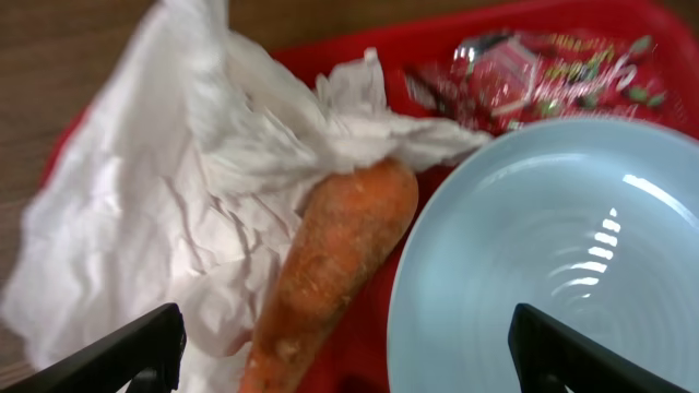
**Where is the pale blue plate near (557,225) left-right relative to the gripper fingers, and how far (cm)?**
9.6 centimetres to the right, roughly.

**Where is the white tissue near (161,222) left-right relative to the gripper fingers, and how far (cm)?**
7.2 centimetres to the left, roughly.

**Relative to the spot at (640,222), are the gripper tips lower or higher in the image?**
The gripper tips are lower in the image.

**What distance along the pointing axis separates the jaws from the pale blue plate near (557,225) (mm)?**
Around 69 millimetres forward.

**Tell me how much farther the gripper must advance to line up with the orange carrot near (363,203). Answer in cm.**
Close to 3.7 centimetres.

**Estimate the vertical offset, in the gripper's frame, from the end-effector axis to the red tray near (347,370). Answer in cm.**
It's 5.7 centimetres down.

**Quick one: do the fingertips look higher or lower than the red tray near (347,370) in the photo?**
The fingertips are higher in the photo.

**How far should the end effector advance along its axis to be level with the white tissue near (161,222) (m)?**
0.047 metres ahead.

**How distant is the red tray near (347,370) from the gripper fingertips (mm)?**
approx 64 millimetres

